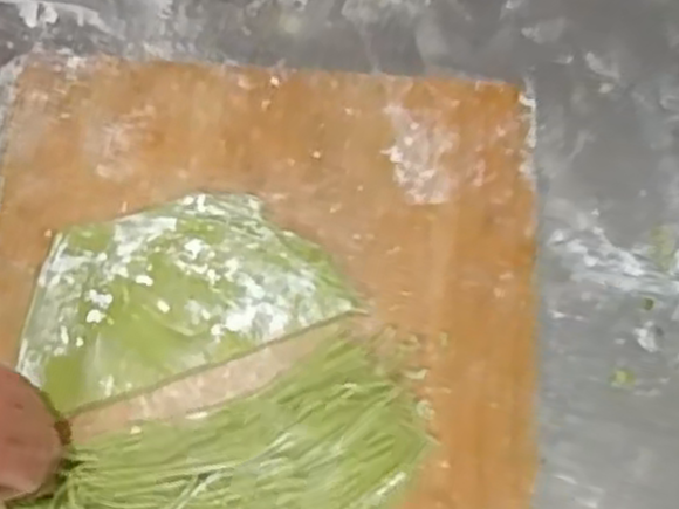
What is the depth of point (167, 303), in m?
0.609
